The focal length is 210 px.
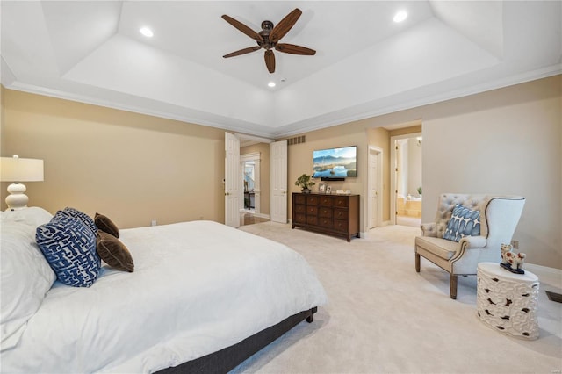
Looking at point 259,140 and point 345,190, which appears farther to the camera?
point 259,140

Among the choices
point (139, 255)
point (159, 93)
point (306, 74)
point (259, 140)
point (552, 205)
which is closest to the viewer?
point (139, 255)

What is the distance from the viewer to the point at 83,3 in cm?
235

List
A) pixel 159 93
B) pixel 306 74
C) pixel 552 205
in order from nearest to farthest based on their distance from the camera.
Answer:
1. pixel 552 205
2. pixel 159 93
3. pixel 306 74

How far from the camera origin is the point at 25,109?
127 inches

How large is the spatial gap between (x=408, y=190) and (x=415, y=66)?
5743 mm

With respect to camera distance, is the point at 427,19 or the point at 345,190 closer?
the point at 427,19

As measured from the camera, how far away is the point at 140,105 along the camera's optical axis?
404cm

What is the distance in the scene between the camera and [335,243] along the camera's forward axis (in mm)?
4215

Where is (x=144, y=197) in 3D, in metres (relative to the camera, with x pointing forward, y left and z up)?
(4.27, 2.72, -0.20)

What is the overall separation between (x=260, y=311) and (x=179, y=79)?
4179mm

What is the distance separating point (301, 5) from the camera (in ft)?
9.04

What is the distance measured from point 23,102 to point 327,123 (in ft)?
17.8

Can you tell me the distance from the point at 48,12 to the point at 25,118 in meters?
1.97

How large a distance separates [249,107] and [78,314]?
4.82 m

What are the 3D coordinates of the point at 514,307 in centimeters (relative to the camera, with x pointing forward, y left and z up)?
(171, -185, -96)

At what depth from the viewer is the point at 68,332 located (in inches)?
35.2

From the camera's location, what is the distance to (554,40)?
2299mm

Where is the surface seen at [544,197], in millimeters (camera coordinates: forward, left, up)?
(2846, -3501, -134)

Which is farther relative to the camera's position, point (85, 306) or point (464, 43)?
point (464, 43)

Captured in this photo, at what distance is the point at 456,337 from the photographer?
1.68m

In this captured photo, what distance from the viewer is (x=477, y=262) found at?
223 cm

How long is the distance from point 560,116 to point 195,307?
461 cm
